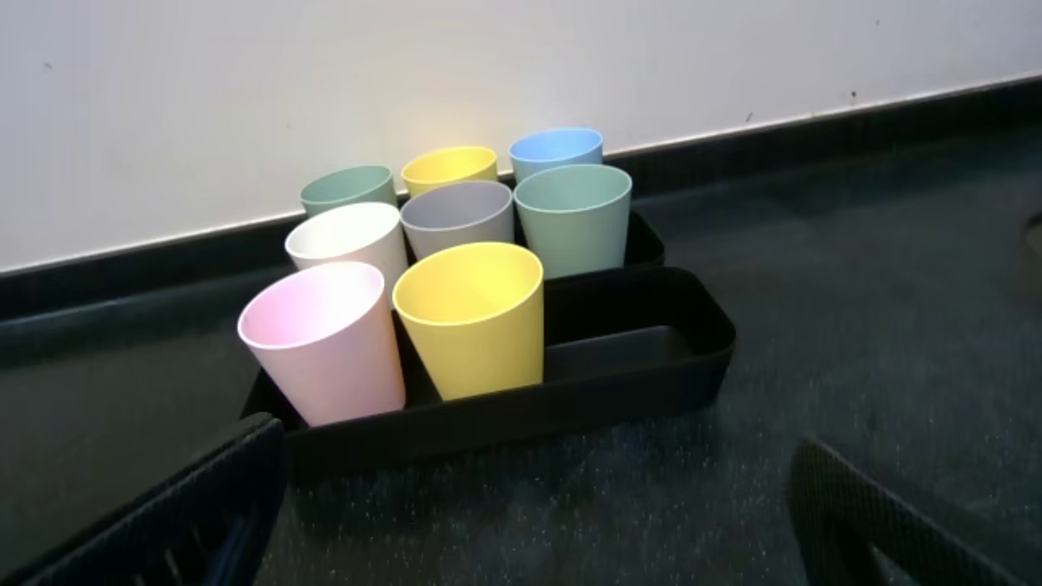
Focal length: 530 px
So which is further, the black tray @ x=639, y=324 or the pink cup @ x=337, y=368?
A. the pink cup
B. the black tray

B

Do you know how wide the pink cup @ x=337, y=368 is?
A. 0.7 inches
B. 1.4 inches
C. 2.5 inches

C

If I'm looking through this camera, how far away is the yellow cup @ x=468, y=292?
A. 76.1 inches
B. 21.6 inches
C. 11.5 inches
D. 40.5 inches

C

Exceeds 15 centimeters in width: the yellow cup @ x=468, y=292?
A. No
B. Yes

A

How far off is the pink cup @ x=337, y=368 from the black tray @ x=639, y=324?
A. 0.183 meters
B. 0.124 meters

A

